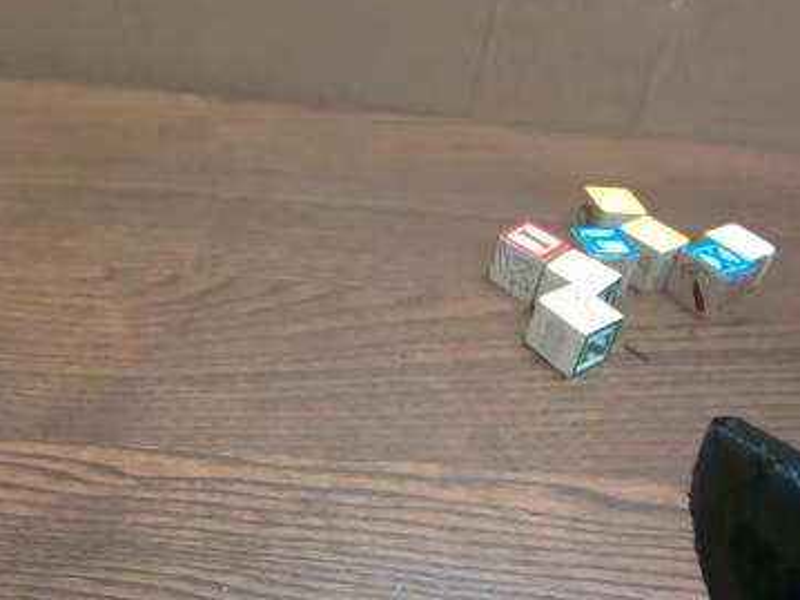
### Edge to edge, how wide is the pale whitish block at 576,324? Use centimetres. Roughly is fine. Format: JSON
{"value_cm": 4}

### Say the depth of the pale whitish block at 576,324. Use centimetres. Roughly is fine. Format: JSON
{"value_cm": 35}

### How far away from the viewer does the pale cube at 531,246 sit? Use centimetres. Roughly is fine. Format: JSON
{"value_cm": 40}

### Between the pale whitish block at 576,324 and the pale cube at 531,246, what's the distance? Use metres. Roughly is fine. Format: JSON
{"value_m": 0.06}

